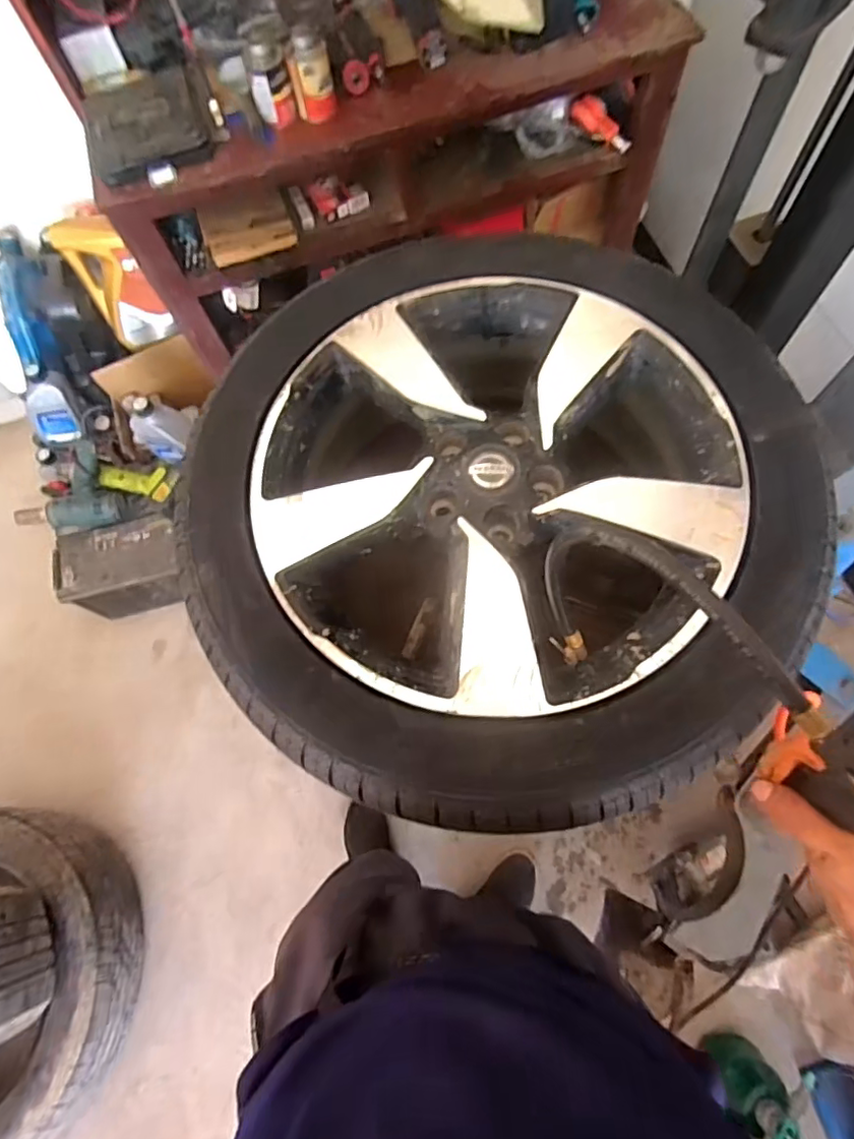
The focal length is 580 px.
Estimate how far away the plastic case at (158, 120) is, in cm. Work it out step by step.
Edges: (87, 148), (209, 109)
Physical span ≈ 21.3 cm
Span in pixels = √((209 − 87)² + (148 − 109)²) = 128 px
Depth = focal length × physical span ÷ span in pixels = 580 × 21.3 ÷ 128 = 96.5 cm
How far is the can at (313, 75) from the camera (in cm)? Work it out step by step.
Edges: (302, 26), (322, 123)
Physical span ≈ 16.1 cm
Span in pixels = √((322 − 302)² + (123 − 26)²) = 99 px
Depth = focal length × physical span ÷ span in pixels = 580 × 16.1 ÷ 99 = 94.3 cm
